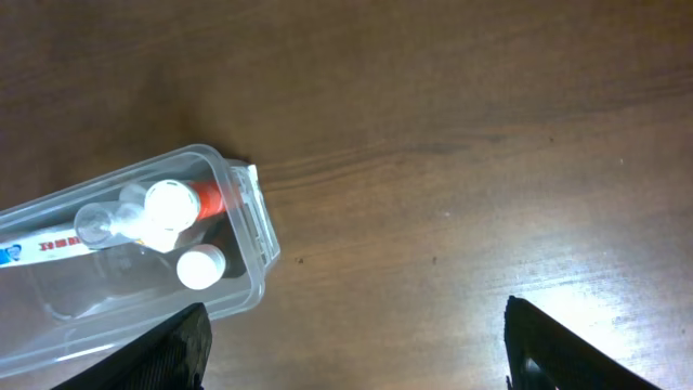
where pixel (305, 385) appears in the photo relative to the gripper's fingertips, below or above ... below
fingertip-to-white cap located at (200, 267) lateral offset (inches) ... left by 4.1
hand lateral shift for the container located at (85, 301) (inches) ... left by 11.6
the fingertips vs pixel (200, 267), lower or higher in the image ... lower
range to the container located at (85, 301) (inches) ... 15.6
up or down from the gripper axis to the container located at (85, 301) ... down
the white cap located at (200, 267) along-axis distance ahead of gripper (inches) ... 5.4
